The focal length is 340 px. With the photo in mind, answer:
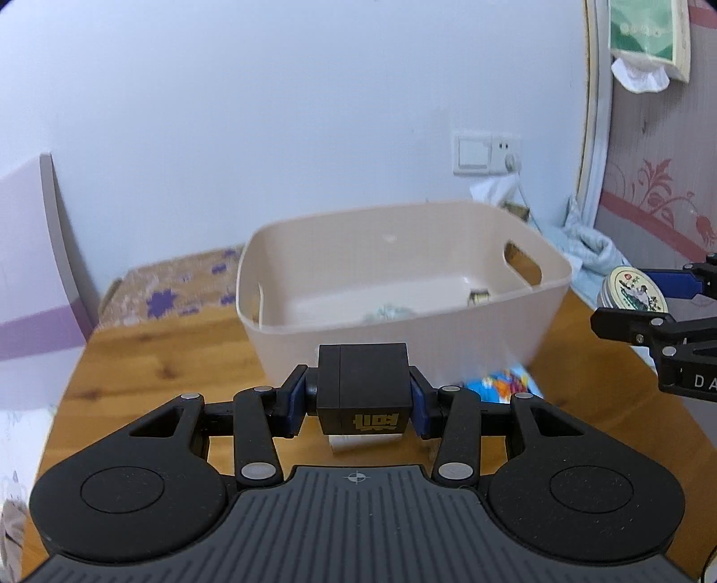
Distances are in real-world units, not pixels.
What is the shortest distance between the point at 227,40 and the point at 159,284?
0.431 metres

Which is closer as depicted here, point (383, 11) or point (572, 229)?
point (383, 11)

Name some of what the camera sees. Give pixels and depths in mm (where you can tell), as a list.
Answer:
- round wooden table (157, 358): 357 mm
- white box (358, 441)
- black box (363, 385): 124 mm
- tin (634, 293): 148 mm
- blue tissue pack (503, 380): 281 mm
- beige bin (403, 332): 223 mm

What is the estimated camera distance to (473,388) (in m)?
0.278

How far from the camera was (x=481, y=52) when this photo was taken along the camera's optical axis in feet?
1.601

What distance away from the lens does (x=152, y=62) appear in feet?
1.233

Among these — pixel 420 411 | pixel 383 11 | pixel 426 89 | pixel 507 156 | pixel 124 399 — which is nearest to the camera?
pixel 420 411

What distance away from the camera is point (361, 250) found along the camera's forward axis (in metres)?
0.406

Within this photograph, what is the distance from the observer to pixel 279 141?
51.9cm

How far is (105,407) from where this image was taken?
0.941 ft

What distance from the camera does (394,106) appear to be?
528 millimetres

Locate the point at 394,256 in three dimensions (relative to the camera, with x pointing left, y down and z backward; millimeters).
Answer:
(-47, -48, -419)

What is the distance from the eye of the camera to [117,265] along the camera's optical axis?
21.76 inches

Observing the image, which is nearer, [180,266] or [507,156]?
[180,266]

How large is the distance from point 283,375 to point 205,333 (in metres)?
0.205

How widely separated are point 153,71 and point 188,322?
42.7cm

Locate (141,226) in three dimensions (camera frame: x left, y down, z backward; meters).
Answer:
(0.410, -0.129, -0.529)

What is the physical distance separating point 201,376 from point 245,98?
0.436 m
